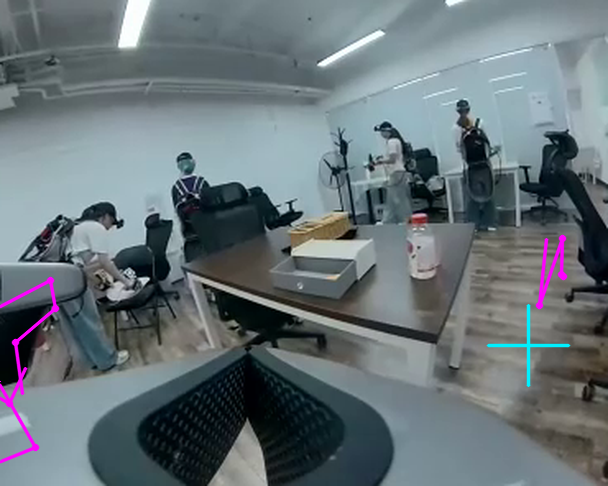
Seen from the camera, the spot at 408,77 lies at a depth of 3.77 metres.
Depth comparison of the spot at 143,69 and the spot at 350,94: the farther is the spot at 350,94.
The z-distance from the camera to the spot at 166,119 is 3.05 metres.
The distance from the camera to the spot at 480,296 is 1.72 metres.
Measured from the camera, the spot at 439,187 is 3.90 metres away.
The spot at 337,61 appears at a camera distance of 4.45 metres.
